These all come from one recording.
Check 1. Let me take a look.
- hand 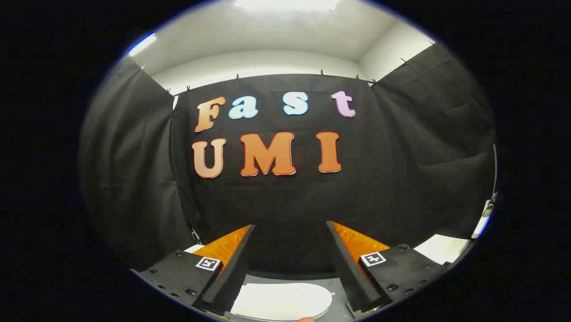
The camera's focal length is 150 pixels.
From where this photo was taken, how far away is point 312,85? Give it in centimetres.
117.7 cm
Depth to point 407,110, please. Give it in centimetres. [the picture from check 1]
88.4 cm
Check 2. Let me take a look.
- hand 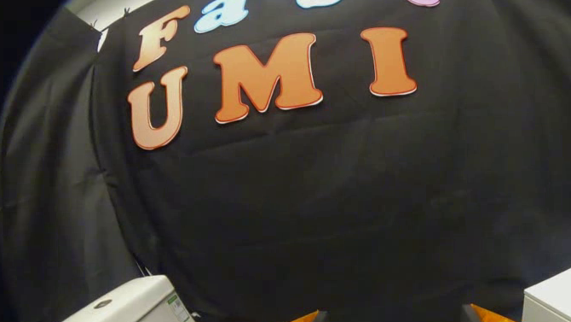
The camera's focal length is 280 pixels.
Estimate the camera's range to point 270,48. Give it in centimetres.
100.0 cm
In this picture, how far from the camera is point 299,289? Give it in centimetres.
95.5 cm
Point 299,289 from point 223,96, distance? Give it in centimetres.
85.8 cm
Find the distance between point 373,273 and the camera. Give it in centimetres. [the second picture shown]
89.3 cm
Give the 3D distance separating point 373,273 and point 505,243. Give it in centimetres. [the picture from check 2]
54.1 cm
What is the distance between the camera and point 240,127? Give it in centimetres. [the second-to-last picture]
105.9 cm
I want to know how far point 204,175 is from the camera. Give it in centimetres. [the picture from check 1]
101.1 cm
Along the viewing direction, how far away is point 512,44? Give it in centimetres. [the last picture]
80.1 cm
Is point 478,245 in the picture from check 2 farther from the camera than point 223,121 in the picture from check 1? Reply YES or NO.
NO
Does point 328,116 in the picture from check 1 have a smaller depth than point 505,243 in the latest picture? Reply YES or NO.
NO
